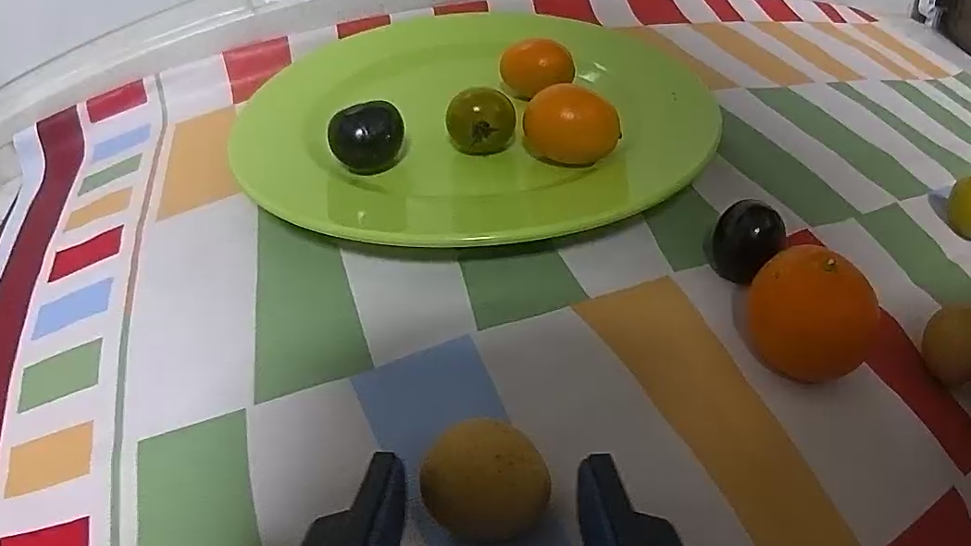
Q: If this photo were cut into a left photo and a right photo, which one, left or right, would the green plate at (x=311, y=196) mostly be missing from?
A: right
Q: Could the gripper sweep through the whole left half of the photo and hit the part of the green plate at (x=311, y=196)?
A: yes
